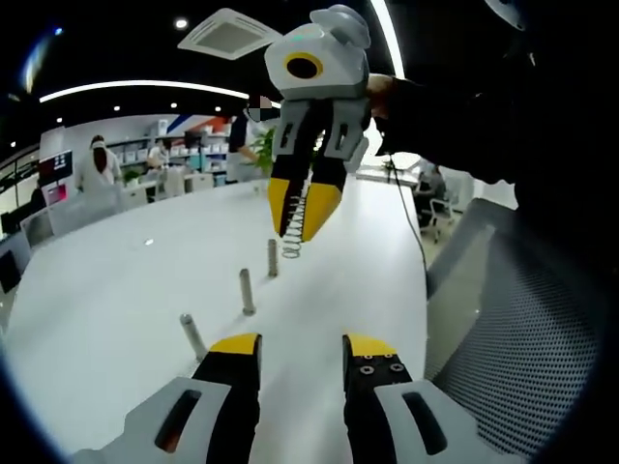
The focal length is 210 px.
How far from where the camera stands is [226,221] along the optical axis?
0.568m

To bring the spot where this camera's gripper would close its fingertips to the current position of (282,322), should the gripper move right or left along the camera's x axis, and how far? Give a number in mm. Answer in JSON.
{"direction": "left", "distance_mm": 33}

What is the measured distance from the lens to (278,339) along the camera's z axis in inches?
7.70

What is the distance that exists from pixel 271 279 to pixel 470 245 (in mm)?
322

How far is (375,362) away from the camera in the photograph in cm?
7.8

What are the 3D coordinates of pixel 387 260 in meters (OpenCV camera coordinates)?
(0.152, 0.040, 0.372)

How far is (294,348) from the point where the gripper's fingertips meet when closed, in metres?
0.089

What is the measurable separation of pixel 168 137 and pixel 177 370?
473.4 centimetres

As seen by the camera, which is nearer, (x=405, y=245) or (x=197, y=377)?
(x=197, y=377)

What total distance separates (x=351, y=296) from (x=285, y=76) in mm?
267

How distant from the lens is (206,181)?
2916 mm

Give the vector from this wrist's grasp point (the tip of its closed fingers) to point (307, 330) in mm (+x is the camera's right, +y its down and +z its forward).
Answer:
(-5, 41, 95)

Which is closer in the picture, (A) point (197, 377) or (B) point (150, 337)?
(A) point (197, 377)

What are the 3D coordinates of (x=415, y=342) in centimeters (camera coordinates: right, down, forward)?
(12.1, 11.6, 18.7)

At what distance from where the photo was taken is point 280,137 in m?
0.169

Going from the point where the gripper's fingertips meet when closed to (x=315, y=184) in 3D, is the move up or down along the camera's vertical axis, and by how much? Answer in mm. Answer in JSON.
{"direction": "up", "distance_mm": 102}

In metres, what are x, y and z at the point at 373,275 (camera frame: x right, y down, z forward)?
(0.108, 0.060, 0.321)

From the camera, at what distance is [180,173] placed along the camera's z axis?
7.568 feet

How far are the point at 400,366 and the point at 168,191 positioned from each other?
3004mm

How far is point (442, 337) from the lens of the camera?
203mm

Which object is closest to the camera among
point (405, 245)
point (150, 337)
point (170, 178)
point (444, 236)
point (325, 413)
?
point (325, 413)

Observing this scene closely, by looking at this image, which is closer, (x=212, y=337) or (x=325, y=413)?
(x=325, y=413)

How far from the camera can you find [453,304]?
0.759ft

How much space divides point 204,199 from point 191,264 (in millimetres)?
678

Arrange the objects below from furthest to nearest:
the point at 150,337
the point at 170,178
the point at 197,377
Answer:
the point at 170,178 → the point at 150,337 → the point at 197,377

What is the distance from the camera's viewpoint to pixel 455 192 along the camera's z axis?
9.526ft

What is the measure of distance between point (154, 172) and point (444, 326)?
3.249 metres
